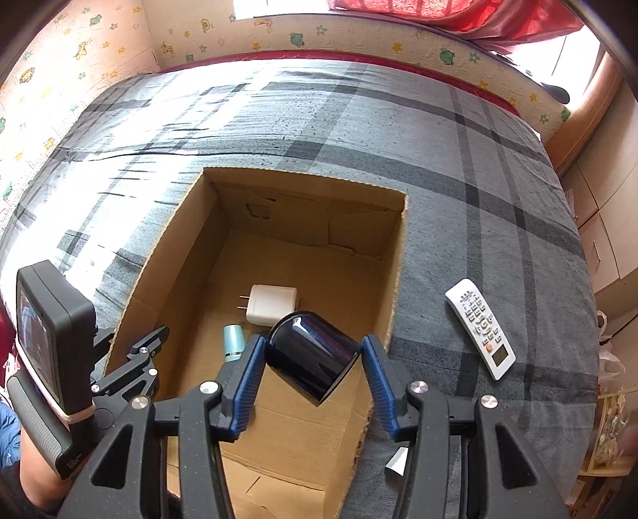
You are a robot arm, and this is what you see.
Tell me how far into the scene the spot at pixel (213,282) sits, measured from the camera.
The depth is 29.5 centimetres.
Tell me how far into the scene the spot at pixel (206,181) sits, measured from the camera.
The depth is 23.9 centimetres.
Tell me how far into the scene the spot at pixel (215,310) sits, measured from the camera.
The depth is 28.0 centimetres.
